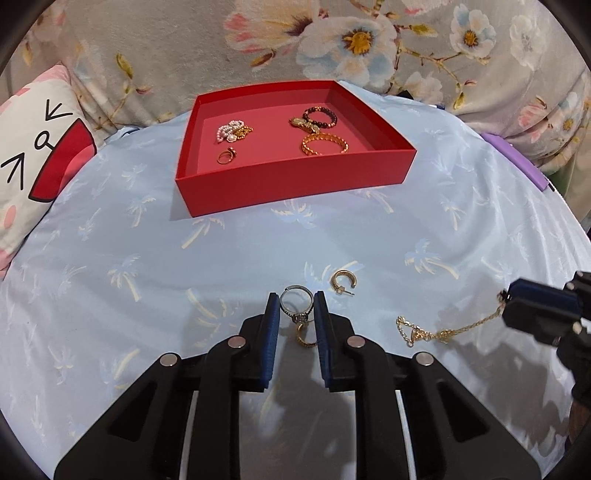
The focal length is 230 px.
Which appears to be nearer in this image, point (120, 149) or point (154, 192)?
point (154, 192)

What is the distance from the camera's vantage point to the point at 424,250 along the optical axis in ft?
0.590

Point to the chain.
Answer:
[435,332]

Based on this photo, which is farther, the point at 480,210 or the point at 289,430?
the point at 480,210

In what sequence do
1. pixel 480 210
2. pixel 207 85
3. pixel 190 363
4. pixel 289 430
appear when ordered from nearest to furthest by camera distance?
pixel 190 363, pixel 289 430, pixel 480 210, pixel 207 85

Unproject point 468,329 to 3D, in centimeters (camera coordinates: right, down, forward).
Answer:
(13.4, 7.0, 12.8)

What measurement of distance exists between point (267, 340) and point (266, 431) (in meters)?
0.069

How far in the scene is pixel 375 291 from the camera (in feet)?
0.509

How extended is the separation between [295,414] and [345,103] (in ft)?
1.310

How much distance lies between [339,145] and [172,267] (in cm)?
24.9

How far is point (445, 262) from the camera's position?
0.558 ft

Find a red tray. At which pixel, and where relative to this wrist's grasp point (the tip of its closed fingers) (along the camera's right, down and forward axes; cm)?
[295,177], offset (0.0, -9.0, 6.9)

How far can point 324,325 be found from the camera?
0.293ft

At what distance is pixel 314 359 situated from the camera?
12.4 cm

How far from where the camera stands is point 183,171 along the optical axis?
191 millimetres

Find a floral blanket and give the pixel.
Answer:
[332, 44]

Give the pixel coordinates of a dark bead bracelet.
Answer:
[321,117]

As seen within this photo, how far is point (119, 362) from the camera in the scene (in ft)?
0.354

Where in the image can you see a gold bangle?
(324, 144)

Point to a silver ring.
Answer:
(295, 304)

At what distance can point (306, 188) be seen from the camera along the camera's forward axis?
214 mm

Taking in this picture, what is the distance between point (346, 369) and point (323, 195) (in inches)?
7.13

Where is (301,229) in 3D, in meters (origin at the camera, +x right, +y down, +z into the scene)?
(0.005, -0.009, 0.194)
